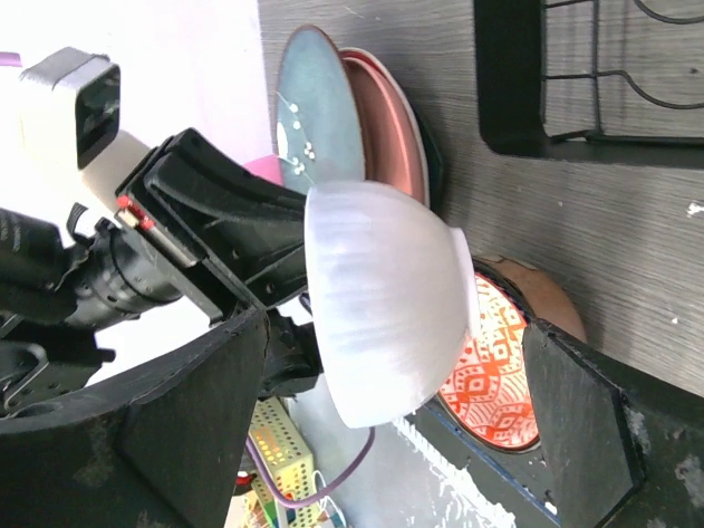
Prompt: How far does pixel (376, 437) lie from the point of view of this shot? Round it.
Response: 0.62 m

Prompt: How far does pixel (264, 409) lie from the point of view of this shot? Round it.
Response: 0.95 m

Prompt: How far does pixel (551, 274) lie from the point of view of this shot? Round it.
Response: 0.31 m

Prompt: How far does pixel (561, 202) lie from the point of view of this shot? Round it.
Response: 0.29 m

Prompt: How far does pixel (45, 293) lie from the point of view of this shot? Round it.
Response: 0.28 m

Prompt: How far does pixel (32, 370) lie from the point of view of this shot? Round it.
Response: 0.31 m

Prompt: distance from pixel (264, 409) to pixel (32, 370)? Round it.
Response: 0.67 m

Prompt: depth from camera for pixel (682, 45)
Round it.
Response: 0.21 m

